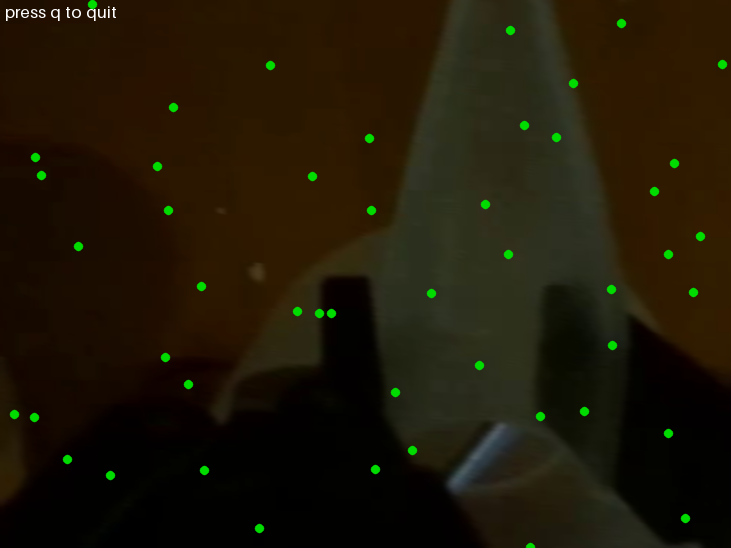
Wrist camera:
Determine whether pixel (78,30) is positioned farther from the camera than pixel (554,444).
Yes.
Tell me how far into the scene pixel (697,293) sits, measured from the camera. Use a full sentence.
Pixel (697,293) sits 407 millimeters from the camera.
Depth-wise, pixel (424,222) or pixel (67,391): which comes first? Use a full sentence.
In the depth comparison of pixel (424,222) and pixel (67,391), the closer one is pixel (424,222).
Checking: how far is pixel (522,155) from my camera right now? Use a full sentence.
In camera coordinates, pixel (522,155) has a depth of 172 millimeters.
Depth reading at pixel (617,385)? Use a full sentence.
Along the camera's viewing axis, pixel (617,385) is 148 millimeters out.
